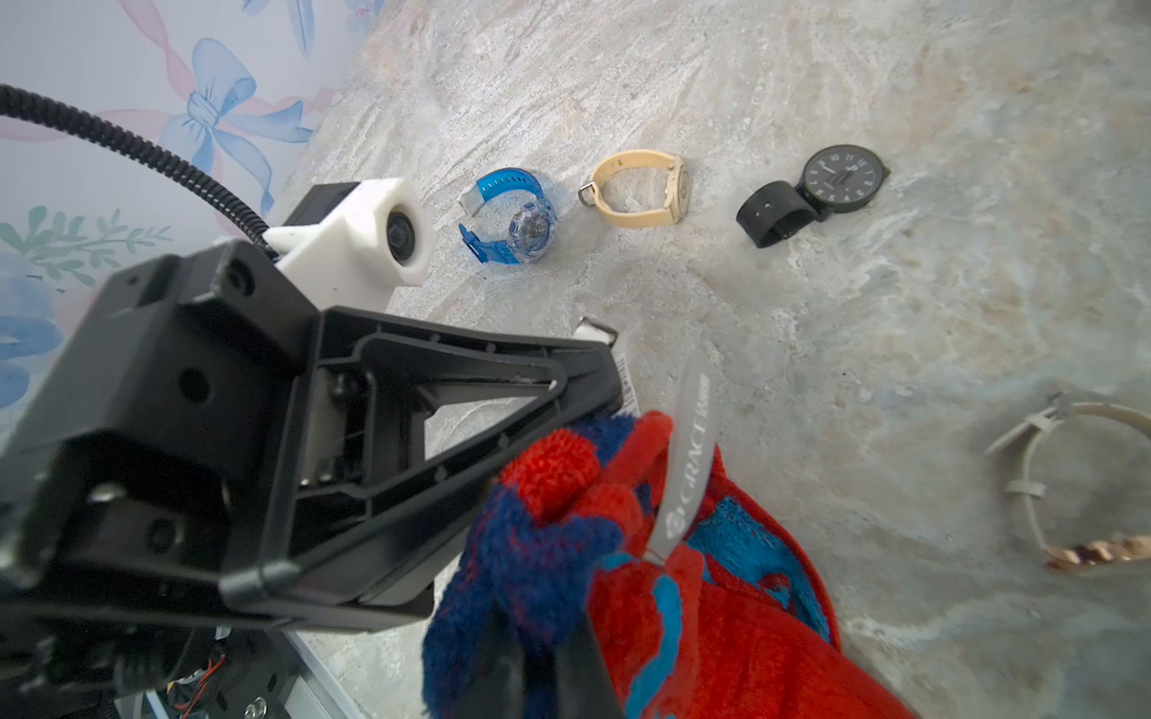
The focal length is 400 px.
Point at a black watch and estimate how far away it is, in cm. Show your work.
Position in the image: (816, 186)
Edge pixels: (749, 236), (877, 156)
Apparent span = √((877 − 749)² + (236 − 156)²) = 151 px
True span ≈ 8.5 cm
Depth = focal length × true span / apparent span = 400 × 8.5 / 151 = 22.5 cm
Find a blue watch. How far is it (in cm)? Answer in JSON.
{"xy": [517, 217], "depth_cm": 27.9}
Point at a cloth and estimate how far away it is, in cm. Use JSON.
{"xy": [735, 628], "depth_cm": 18.3}
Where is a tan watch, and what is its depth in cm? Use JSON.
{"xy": [648, 186], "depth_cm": 29.1}
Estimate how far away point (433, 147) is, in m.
0.40
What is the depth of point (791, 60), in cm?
27.4
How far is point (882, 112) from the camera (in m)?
0.24
